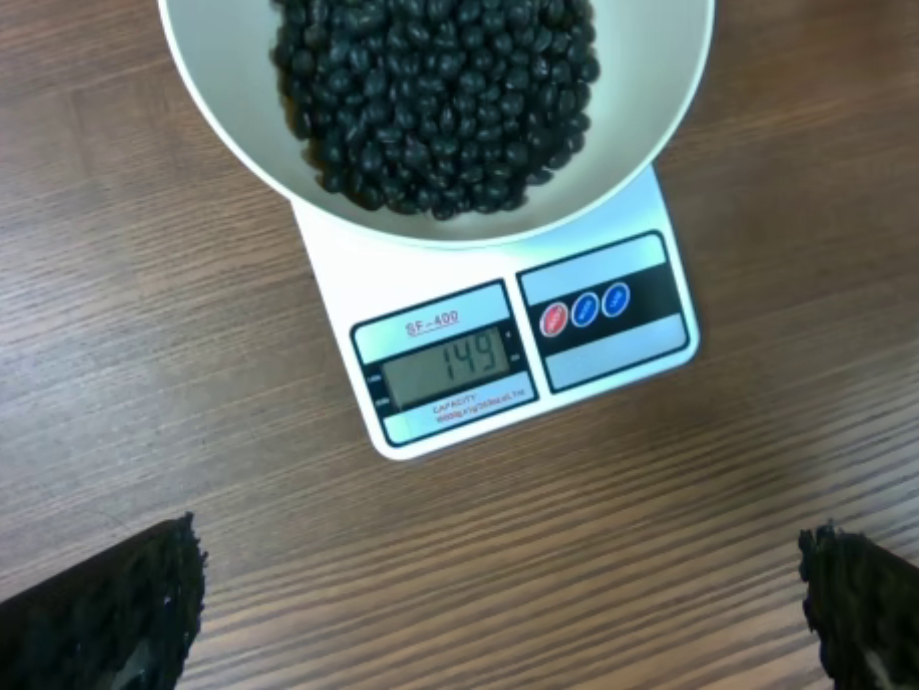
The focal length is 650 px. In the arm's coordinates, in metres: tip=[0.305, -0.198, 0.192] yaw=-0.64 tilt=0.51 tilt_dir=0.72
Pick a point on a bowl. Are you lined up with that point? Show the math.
Bowl: at (221, 69)
Spot straight below the gripper: (467, 424)
Gap right in the picture: about -0.082 m
Gap up in the picture: about 0.120 m
Picture right, in the arm's axes = (cos(yaw), sin(yaw)) = (cos(-0.64), sin(-0.64)) = (0.802, -0.597)
Picture up, in the arm's axes = (-sin(yaw), cos(yaw)) = (0.597, 0.802)
Move = gap right * picture right + gap up * picture up = -0.082 * (0.802, -0.597) + 0.120 * (0.597, 0.802) = (0.006, 0.145) m
Target = tip + move = (0.305, -0.198) + (0.006, 0.145) = (0.311, -0.053) m
Distance to move = sqrt(0.006^2 + 0.145^2) = 0.145 m
Lined up (within 0.02 m)? 0.145 >= 0.02, so no
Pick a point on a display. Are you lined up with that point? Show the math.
Display: at (458, 360)
Spot straight below the gripper: (467, 424)
Gap right in the picture: about -0.004 m
Gap up in the picture: about 0.028 m
Picture right, in the arm's axes = (cos(yaw), sin(yaw)) = (cos(-0.64), sin(-0.64)) = (0.802, -0.597)
Picture up, in the arm's axes = (-sin(yaw), cos(yaw)) = (0.597, 0.802)
Move = gap right * picture right + gap up * picture up = -0.004 * (0.802, -0.597) + 0.028 * (0.597, 0.802) = (0.014, 0.025) m
Target = tip + move = (0.305, -0.198) + (0.014, 0.025) = (0.319, -0.173) m
Distance to move = sqrt(0.014^2 + 0.025^2) = 0.029 m
Lined up (within 0.02 m)? 0.029 >= 0.02, so no
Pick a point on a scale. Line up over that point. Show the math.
Scale: at (667, 239)
Spot straight below the gripper: (467, 424)
Gap right in the picture: about 0.088 m
Gap up in the picture: about 0.081 m
Picture right, in the arm's axes = (cos(yaw), sin(yaw)) = (cos(-0.64), sin(-0.64)) = (0.802, -0.597)
Picture up, in the arm's axes = (-sin(yaw), cos(yaw)) = (0.597, 0.802)
Move = gap right * picture right + gap up * picture up = 0.088 * (0.802, -0.597) + 0.081 * (0.597, 0.802) = (0.119, 0.012) m
Target = tip + move = (0.305, -0.198) + (0.119, 0.012) = (0.424, -0.186) m
Distance to move = sqrt(0.119^2 + 0.012^2) = 0.120 m
Lined up already (within 0.02 m)? 0.120 >= 0.02, so no
